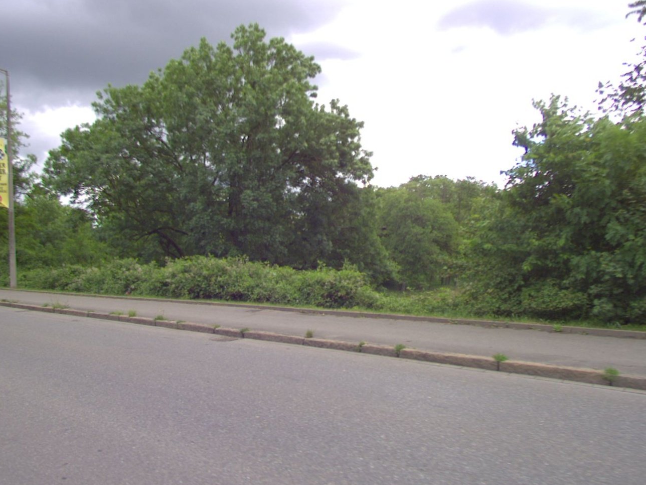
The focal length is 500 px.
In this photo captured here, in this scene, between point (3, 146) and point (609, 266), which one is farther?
point (3, 146)

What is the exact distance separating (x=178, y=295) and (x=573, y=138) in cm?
1236

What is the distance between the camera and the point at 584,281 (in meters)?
9.33

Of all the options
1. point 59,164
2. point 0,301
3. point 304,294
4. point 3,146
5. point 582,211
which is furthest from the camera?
point 59,164

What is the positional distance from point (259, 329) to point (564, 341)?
5.08 m

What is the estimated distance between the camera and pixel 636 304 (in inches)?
350

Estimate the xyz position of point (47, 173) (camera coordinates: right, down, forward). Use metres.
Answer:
(-18.40, -4.47, 32.52)

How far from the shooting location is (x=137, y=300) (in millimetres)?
15899

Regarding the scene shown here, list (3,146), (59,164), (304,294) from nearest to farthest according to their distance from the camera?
(304,294), (3,146), (59,164)

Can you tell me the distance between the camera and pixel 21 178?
122ft

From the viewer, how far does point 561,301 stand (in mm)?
8998

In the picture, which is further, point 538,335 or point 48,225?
point 48,225

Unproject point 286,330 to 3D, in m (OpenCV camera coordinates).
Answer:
(-0.67, 1.56, 9.05)

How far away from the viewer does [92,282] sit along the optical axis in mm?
21662

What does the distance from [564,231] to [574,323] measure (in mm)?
1668

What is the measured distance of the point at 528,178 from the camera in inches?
419

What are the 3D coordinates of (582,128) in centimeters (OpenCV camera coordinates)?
(483, -206, 974)

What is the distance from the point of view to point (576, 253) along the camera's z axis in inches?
374

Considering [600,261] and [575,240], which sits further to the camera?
[575,240]

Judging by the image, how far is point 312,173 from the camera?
97.0ft

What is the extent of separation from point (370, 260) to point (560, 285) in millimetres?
23863

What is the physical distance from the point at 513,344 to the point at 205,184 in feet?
70.2

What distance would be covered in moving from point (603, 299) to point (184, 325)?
813 centimetres
